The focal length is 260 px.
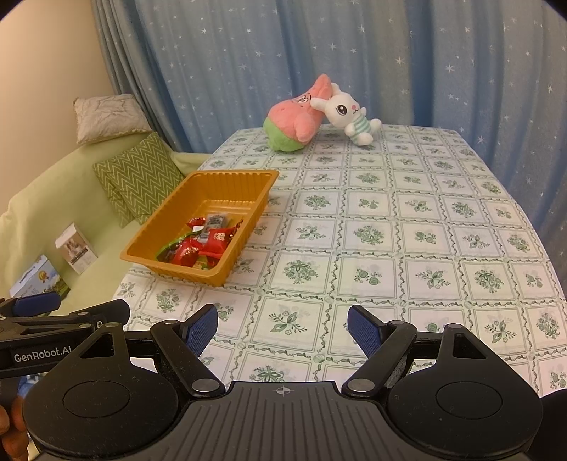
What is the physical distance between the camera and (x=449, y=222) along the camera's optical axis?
0.424 meters

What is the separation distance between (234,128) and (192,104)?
30.5cm

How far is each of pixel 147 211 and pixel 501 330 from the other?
140.2 centimetres

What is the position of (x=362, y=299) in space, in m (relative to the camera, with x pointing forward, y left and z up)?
(0.351, -0.111, -0.074)

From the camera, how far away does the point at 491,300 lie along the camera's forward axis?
0.969 ft

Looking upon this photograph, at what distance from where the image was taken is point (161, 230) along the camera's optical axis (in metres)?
0.483

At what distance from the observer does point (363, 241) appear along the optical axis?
0.427 m

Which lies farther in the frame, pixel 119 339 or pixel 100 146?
pixel 100 146

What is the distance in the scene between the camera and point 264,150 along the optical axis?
2.421 ft

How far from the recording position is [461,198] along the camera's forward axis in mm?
460

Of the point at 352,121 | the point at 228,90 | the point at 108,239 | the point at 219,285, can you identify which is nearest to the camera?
the point at 219,285

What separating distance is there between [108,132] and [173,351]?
1.489 meters

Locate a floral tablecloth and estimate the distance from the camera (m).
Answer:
[390, 231], 0.433 m

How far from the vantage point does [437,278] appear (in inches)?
13.65

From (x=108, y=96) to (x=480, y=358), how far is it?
5.939 feet

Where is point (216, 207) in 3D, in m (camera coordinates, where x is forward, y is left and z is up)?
(0.568, 0.145, 0.083)

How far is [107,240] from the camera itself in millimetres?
1146
